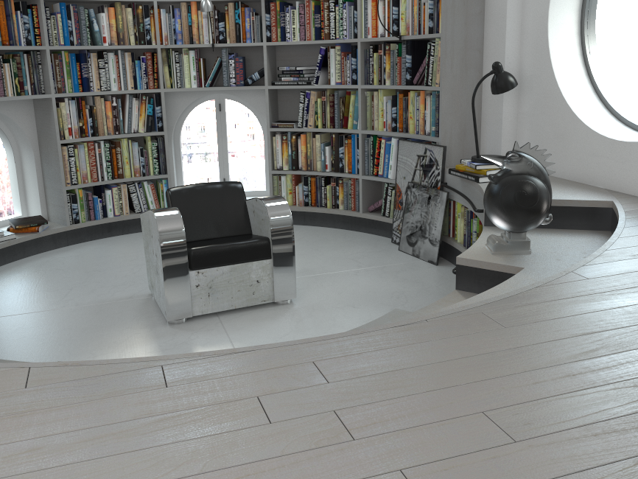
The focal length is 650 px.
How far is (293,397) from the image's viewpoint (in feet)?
5.29

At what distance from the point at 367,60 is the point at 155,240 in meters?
2.57

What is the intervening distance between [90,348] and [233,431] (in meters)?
2.35

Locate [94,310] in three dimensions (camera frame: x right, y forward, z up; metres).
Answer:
(-1.41, 4.13, -0.45)

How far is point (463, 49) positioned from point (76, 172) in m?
3.34

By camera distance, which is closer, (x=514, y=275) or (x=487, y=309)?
(x=487, y=309)

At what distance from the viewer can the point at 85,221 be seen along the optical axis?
5.70m

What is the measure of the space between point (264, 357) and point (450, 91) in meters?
3.42

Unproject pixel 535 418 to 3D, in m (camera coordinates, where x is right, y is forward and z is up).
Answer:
(0.49, 1.49, -0.41)

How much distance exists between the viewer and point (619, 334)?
75.4 inches

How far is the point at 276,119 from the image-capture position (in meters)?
6.14

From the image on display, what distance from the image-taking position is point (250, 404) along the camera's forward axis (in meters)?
1.59

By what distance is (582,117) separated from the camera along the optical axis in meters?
4.09

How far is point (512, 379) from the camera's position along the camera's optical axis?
5.49 feet

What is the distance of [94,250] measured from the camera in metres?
5.46

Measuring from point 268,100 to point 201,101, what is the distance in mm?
830

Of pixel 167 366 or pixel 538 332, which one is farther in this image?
pixel 538 332

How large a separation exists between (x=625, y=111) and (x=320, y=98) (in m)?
15.9

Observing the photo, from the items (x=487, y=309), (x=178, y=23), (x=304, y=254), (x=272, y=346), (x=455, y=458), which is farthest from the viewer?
(x=178, y=23)

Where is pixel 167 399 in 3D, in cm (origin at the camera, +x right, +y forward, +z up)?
(-37, 162, -39)

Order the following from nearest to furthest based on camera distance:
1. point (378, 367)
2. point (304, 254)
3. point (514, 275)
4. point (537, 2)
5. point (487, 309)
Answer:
point (378, 367), point (487, 309), point (514, 275), point (537, 2), point (304, 254)

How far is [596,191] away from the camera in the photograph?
3.86 metres

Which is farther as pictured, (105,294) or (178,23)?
(178,23)
